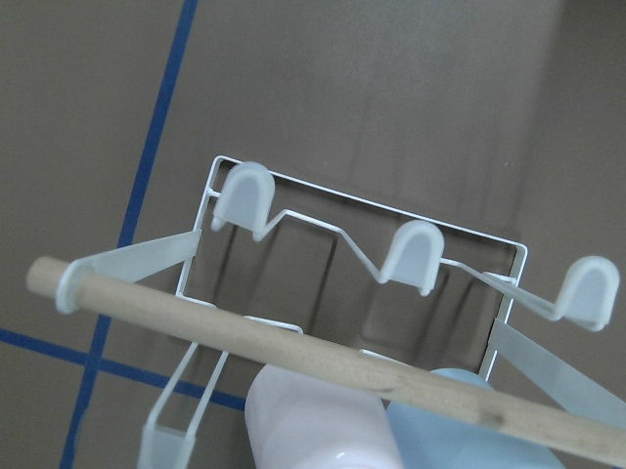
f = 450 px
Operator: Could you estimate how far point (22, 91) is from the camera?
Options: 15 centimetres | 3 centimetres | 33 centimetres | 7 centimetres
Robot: 33 centimetres
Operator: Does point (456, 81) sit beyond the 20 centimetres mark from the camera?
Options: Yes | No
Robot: Yes
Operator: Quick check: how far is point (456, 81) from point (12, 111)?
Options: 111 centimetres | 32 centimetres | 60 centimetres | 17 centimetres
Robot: 32 centimetres
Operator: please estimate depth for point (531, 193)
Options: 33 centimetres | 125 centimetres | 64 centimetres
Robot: 33 centimetres
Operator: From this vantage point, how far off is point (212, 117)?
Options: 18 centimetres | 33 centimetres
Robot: 33 centimetres
